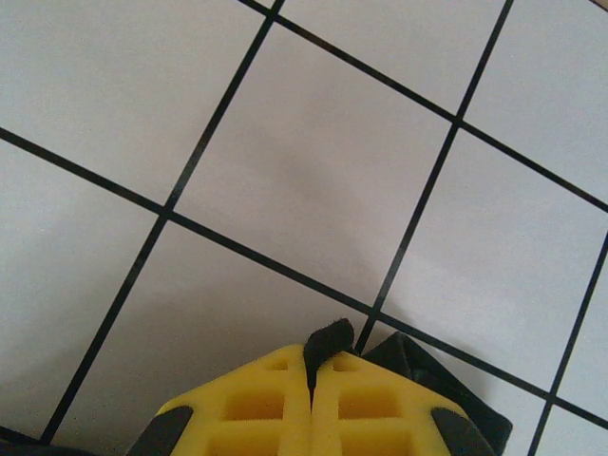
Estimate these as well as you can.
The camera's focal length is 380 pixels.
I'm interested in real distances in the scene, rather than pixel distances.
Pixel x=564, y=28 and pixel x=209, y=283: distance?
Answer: About 21.9cm
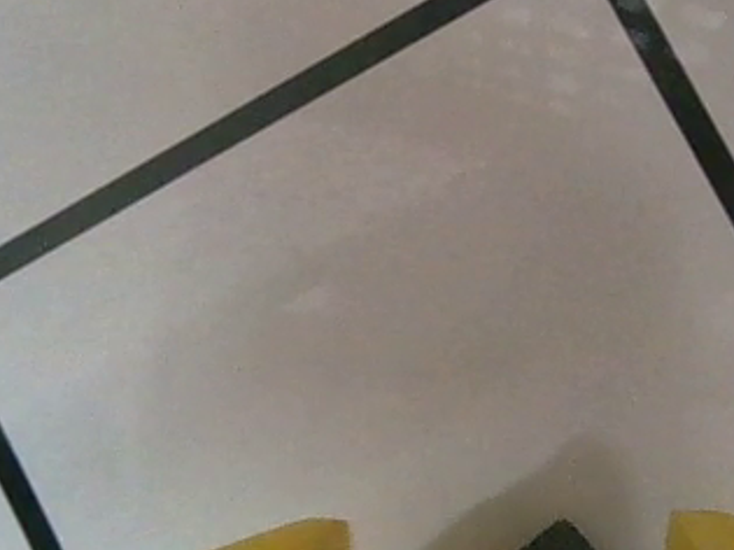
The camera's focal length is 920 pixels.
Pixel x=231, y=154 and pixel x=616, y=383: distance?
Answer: About 5.6cm
